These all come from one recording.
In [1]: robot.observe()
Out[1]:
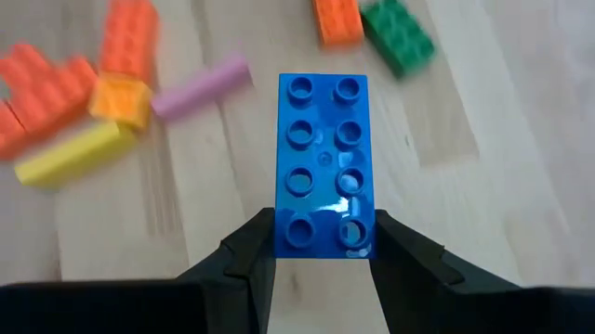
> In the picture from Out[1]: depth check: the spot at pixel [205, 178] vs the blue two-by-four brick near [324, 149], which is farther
spot at pixel [205, 178]
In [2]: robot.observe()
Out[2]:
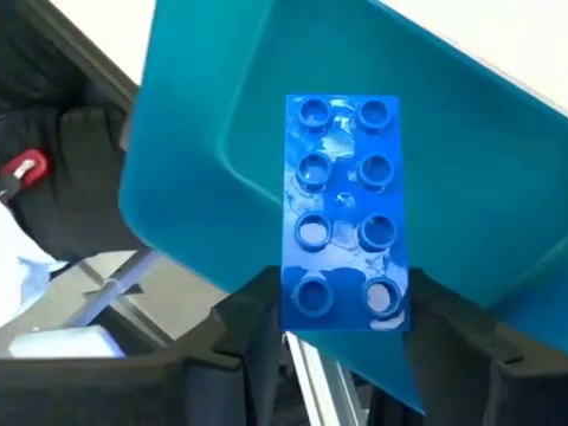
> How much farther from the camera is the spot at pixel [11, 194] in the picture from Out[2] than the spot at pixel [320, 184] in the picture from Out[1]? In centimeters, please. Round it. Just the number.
43
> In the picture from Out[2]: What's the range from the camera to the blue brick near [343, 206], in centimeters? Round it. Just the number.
10
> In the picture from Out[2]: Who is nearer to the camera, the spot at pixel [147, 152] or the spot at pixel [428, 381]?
spot at pixel [428, 381]
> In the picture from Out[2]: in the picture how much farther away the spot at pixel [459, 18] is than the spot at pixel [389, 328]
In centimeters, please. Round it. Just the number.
5
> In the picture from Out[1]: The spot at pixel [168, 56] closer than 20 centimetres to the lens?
no
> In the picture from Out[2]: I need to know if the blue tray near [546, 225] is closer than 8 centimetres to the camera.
no
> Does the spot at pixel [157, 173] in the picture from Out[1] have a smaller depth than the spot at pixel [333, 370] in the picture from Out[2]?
no
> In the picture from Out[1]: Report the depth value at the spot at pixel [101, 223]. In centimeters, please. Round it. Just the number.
23
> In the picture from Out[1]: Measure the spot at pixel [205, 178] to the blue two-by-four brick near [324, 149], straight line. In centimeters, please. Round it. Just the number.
16
